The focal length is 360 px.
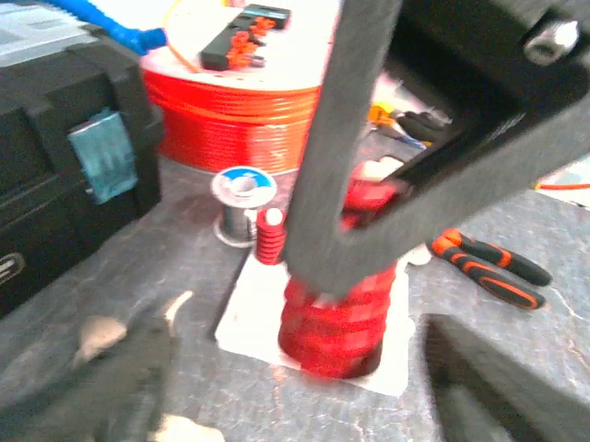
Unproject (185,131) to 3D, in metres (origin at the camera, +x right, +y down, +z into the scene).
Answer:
(-0.140, -0.114, 0.436)

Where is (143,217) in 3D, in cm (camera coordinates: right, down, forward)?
(-18.2, -0.8, 41.3)

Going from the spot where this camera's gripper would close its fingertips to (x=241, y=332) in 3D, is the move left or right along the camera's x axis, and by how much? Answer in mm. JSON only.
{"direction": "left", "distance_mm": 51}

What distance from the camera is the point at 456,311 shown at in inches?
14.28

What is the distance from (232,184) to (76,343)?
0.656ft

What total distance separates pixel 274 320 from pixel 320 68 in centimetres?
34.1

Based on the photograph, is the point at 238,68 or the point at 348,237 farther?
the point at 238,68

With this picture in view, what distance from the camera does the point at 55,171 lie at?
275 millimetres

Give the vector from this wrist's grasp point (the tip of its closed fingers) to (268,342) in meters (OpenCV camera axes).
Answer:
(-0.028, 0.065, 0.207)

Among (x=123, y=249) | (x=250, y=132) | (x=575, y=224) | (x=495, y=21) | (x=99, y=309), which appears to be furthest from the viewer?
(x=575, y=224)

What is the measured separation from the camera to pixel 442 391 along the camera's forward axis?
9.1cm

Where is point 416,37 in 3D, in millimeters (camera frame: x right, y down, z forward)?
(25, -41, 77)

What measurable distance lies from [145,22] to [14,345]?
0.450 metres

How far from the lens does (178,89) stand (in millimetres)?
400

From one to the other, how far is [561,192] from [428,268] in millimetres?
372

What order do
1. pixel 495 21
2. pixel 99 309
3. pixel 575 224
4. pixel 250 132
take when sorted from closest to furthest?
pixel 495 21 → pixel 99 309 → pixel 250 132 → pixel 575 224

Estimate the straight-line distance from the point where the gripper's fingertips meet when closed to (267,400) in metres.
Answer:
0.216

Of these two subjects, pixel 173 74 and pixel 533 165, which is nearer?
pixel 533 165

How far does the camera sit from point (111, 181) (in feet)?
1.058

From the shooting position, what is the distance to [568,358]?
341 mm

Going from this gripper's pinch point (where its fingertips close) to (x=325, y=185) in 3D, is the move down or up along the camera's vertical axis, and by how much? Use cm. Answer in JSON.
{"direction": "up", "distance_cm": 4.1}

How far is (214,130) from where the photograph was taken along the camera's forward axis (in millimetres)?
427

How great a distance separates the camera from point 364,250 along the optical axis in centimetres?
7.1

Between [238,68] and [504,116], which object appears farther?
[238,68]

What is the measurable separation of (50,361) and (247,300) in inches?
6.48

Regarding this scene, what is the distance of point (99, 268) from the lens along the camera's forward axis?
0.356m
